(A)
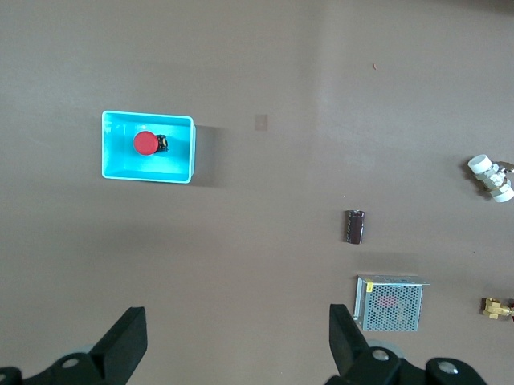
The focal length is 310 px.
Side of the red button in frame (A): left.
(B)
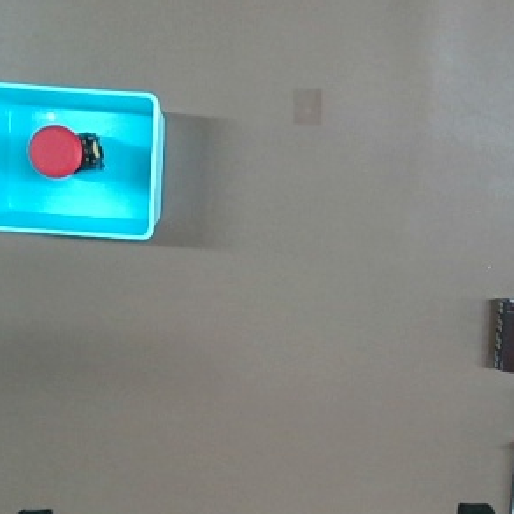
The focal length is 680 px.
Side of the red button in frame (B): left.
